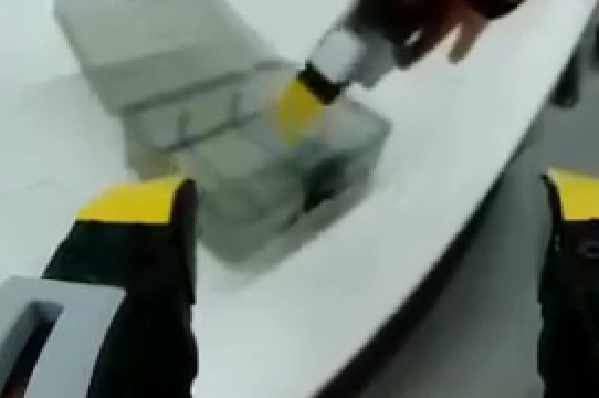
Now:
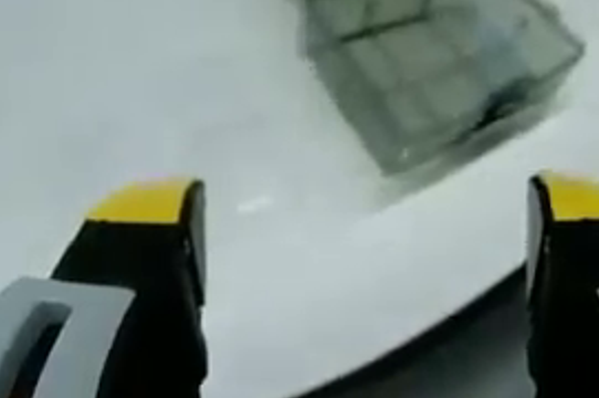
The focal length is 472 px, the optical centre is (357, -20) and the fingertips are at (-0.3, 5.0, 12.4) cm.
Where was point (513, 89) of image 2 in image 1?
[329, 168]
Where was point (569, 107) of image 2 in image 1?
[385, 184]
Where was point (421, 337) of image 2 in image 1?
out of view
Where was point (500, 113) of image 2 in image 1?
[323, 194]
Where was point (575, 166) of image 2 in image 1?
[407, 232]
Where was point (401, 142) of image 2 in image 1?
[234, 234]
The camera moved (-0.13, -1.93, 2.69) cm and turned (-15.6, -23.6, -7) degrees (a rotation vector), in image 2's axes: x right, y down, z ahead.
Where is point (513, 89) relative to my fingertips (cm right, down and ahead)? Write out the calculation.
Same point in image 1: (329, 168)
Lens distortion: too large to triangulate
Depth by eye ≈ 26.4 cm
Right of the camera ≈ 9.3 cm
Down from the camera ≈ 6.5 cm
From the fingertips = (right, down, depth) − fingertips = (9.3, 6.5, 26.4) − (-0.3, 5.0, 12.4) = (9.6, 1.5, 14.0) cm
Is that point where the fingertips would close? no
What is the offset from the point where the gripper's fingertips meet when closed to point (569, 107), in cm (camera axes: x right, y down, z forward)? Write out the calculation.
Same point in image 1: (385, 184)
Lens distortion: large, but it has little effect on this depth
With the camera's turn undone = (385, 184) rotated by (15.6, 23.6, 7) degrees = (568, 70)
Disparity in y = 70 − 107 = -37 px
Pixels from centre = 70 − (-20) = 90 px
Depth = (focal length × move down − pixels from centre × move ahead) ÷ disparity = (472 × (-1.93) − 90 × 2.69) ÷ (-37) = (-910.96 − 242.1) ÷ (-37) = -1153.06 ÷ (-37) = 31.2 cm
Right of the camera ≈ 15.4 cm
Down from the camera ≈ 9.2 cm
From the fingertips = (right, down, depth) − fingertips = (15.4, 9.2, 31.2) − (-0.3, 5.0, 12.4) = (15.7, 4.2, 18.8) cm
Is that point where the fingertips would close? no
